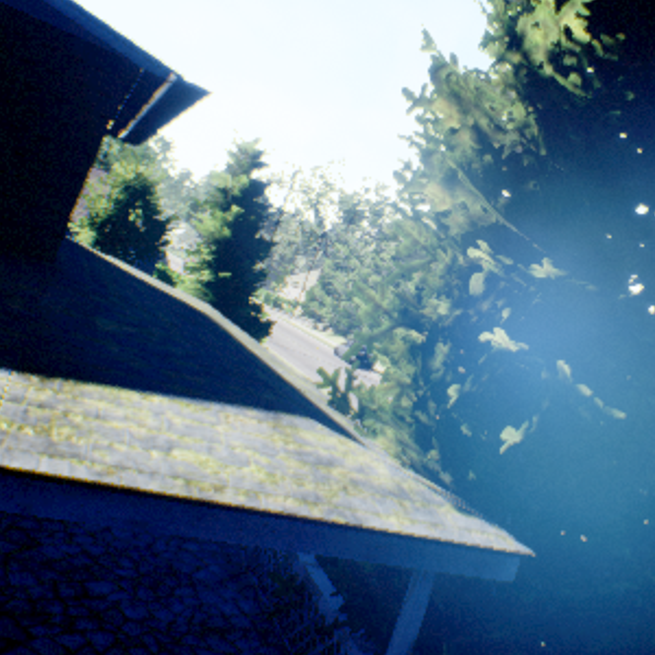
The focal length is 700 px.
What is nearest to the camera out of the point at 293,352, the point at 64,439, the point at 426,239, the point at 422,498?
the point at 64,439

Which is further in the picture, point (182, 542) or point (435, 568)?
point (182, 542)

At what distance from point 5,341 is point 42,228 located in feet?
10.3

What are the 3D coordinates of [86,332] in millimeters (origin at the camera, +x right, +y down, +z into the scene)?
(-2581, -4, 8608)

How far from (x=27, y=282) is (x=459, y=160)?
555 cm

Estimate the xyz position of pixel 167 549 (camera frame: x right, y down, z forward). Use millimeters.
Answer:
(-2457, 3556, 12797)

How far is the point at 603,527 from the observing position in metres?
10.2

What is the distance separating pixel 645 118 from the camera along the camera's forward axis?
9.31 m

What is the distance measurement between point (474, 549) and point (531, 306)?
2984 mm

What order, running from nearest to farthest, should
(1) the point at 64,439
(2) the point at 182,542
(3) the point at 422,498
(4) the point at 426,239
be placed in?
(1) the point at 64,439 < (3) the point at 422,498 < (4) the point at 426,239 < (2) the point at 182,542

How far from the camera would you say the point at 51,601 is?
33.8 feet

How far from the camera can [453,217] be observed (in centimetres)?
878

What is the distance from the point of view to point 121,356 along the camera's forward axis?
27.3 feet

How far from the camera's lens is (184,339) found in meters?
9.95

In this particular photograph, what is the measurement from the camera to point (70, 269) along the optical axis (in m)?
11.1

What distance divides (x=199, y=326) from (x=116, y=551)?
3.87 m

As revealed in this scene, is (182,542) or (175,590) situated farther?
(182,542)

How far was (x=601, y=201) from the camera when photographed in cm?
759

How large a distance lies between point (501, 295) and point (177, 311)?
25.4ft

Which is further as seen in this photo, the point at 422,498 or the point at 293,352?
the point at 293,352

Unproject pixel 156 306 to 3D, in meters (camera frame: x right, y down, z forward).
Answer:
(-2.75, -0.43, 12.73)

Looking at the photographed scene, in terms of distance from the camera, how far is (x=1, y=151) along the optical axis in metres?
10.0

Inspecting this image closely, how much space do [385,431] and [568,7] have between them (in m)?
5.57
